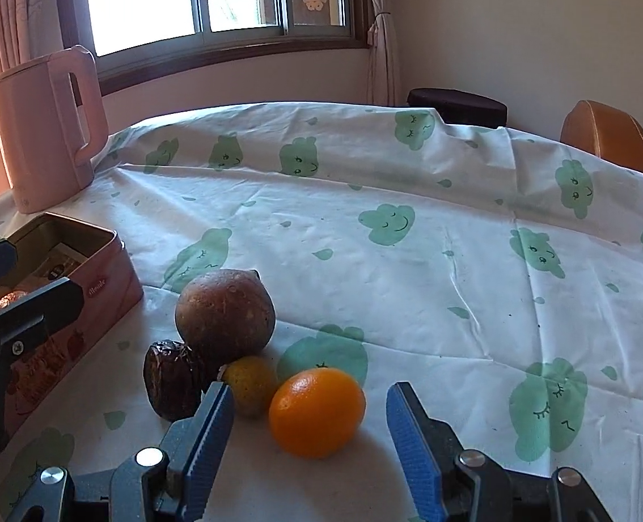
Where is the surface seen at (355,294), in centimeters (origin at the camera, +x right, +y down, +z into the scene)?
(2.0, 2.0, 20.7)

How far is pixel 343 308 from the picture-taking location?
0.20m

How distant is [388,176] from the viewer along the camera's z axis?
32.4cm

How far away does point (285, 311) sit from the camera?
7.76 inches

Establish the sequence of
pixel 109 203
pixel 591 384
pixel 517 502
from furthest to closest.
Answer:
pixel 109 203 → pixel 591 384 → pixel 517 502

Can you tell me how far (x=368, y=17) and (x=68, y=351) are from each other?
2.40m

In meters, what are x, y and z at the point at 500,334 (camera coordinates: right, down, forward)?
(0.101, 0.039, 0.174)

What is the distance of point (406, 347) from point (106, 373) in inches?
6.54

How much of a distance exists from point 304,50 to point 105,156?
1.52m

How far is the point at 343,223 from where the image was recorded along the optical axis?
0.28 metres

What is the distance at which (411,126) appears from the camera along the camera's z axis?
0.34 metres

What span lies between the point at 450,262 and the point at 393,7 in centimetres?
240.3

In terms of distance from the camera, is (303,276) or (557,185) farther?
(557,185)

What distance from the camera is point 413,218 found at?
0.920 feet

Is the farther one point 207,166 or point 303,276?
point 207,166

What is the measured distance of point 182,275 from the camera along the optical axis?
228mm

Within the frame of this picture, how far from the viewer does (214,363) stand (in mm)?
149
